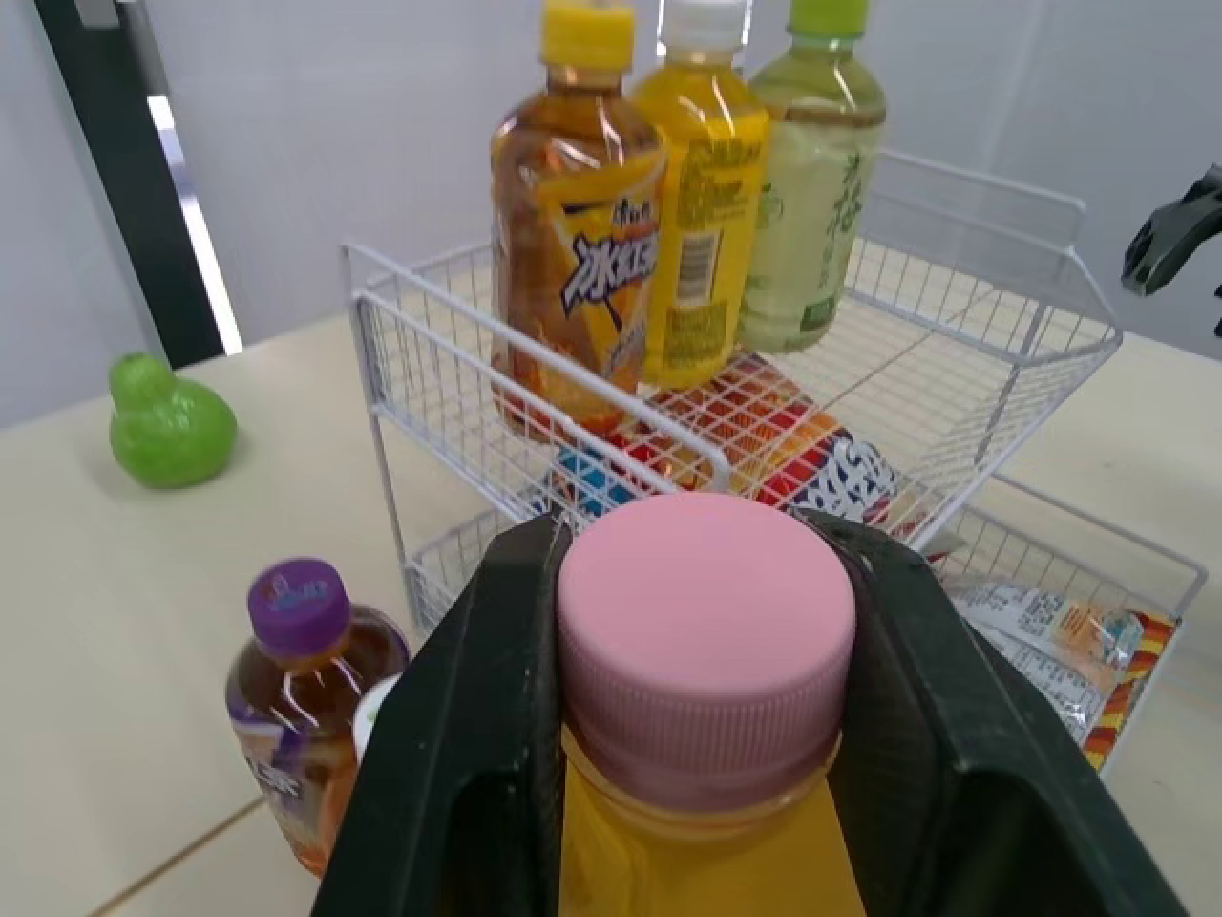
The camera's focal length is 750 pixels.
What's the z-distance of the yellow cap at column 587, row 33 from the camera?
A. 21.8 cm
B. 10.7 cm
A. 21.8 cm
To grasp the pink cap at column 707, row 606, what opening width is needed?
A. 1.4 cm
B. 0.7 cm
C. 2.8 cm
C. 2.8 cm
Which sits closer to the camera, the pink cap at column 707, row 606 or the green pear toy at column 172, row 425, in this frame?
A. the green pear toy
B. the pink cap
B. the pink cap
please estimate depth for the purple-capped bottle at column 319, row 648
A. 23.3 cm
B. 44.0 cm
A. 23.3 cm
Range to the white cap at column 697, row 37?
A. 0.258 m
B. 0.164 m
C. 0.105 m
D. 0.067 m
A. 0.258 m
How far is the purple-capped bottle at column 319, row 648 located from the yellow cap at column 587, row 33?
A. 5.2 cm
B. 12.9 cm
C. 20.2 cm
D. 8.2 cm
C. 20.2 cm
